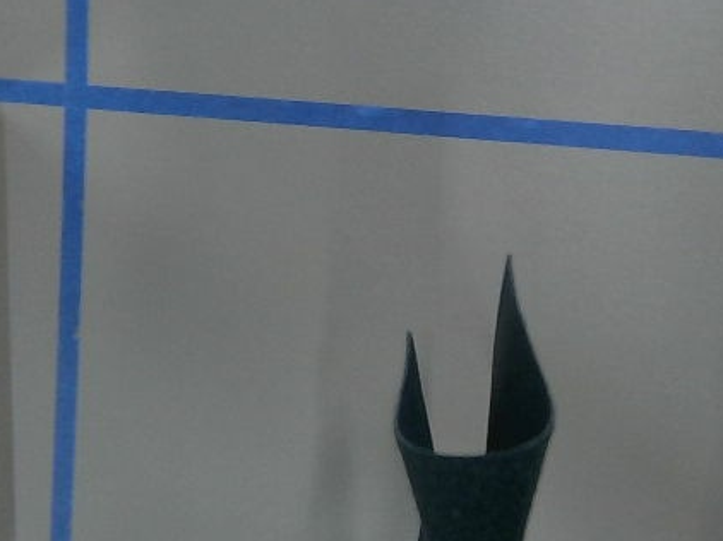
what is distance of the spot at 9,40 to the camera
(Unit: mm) Approx. 343 mm
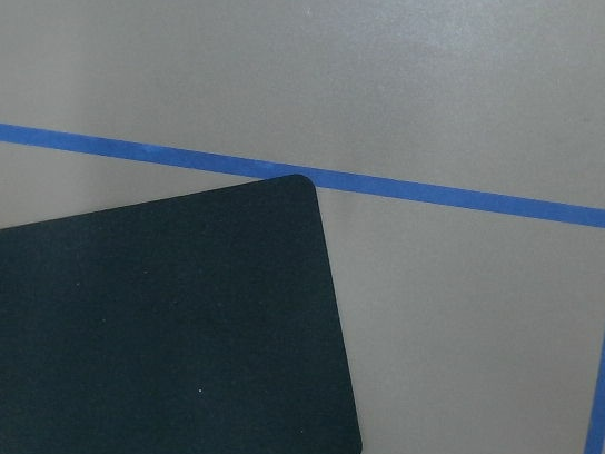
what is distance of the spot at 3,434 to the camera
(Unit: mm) Approx. 293 mm
